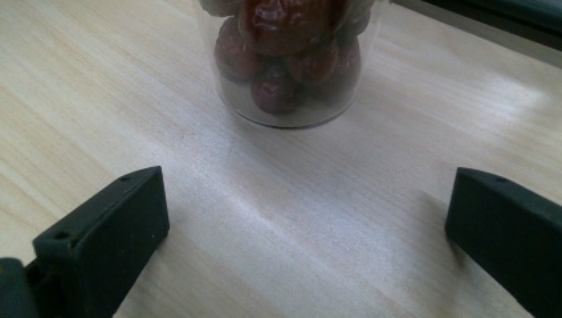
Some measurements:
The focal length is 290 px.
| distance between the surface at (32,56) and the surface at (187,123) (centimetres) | 8.7 |
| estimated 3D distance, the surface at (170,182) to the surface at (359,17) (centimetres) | 8.3 |
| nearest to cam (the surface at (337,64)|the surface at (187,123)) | surface at (337,64) |
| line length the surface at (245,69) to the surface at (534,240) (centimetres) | 8.5 |
